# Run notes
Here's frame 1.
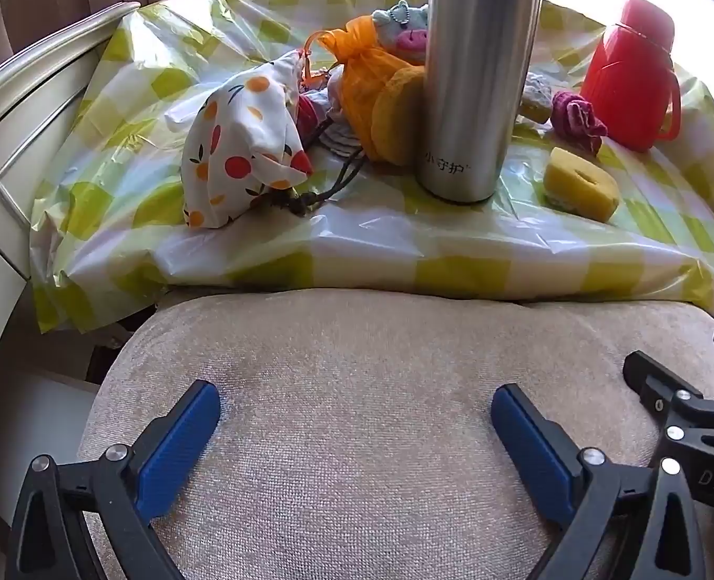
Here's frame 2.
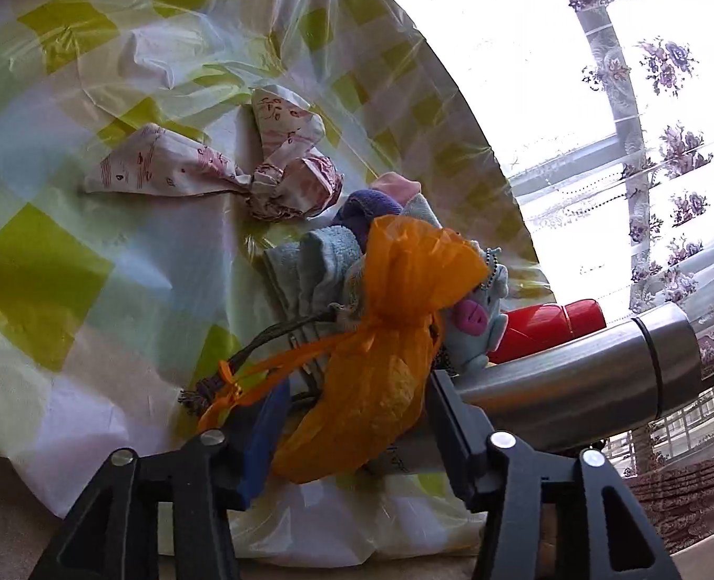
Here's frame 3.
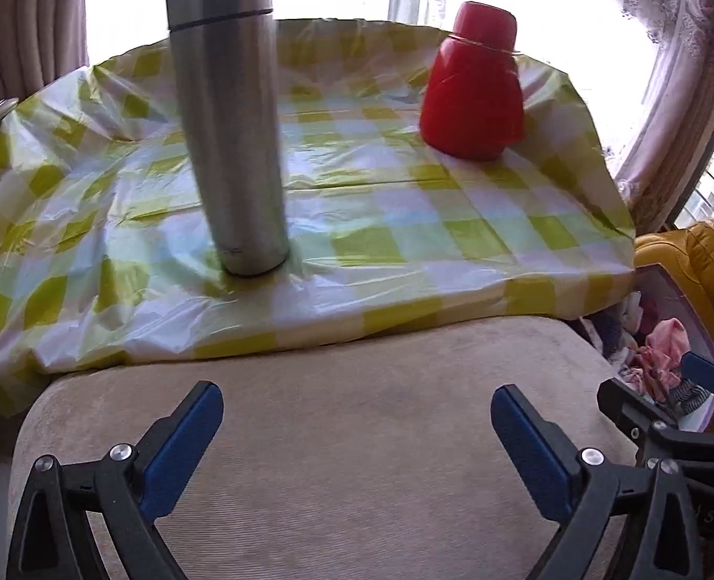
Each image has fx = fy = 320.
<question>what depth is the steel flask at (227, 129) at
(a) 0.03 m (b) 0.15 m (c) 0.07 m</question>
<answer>(b) 0.15 m</answer>
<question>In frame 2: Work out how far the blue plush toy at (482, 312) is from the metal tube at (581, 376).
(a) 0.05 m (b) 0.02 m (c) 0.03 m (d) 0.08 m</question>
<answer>(d) 0.08 m</answer>
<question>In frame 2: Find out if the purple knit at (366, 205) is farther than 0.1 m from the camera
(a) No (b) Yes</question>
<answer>(b) Yes</answer>
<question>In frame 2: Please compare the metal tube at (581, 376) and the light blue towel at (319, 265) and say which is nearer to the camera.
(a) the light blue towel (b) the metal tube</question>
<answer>(b) the metal tube</answer>
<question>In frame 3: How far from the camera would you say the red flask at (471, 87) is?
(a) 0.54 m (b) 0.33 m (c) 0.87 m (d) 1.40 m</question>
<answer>(b) 0.33 m</answer>
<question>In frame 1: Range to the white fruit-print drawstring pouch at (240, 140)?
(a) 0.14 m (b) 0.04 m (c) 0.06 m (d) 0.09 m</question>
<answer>(a) 0.14 m</answer>
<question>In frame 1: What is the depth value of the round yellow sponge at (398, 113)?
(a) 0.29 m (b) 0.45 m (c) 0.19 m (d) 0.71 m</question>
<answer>(c) 0.19 m</answer>
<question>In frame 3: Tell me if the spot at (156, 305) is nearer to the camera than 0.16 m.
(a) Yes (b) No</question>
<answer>(b) No</answer>
